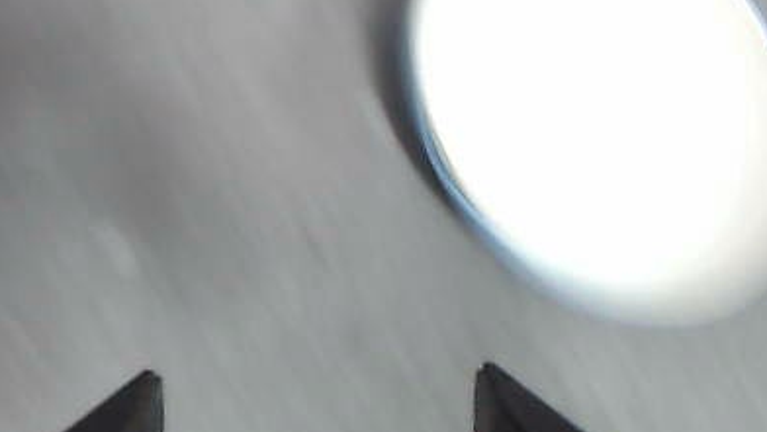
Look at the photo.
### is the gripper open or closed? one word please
open

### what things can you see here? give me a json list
["round white object", "grey surface", "two dark gripper fingertips"]

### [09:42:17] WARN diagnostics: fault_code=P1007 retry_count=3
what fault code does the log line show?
the fault code in the log is P1007.

### Which way is the white plate at x=611, y=90 from the gripper, left or right? Reply in plain English.
Easy: right.

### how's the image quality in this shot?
it's blurry, and the bright white area is badly overexposed.

